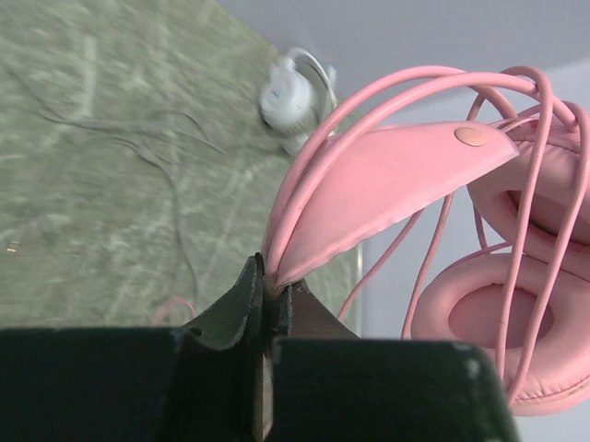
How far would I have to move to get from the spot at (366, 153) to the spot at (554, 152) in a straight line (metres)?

0.094 m

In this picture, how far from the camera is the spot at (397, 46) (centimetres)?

69.1 cm

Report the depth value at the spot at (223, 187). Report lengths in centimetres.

57.7 cm

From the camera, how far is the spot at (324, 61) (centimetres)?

74.6 cm

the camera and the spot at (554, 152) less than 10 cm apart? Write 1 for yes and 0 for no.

0

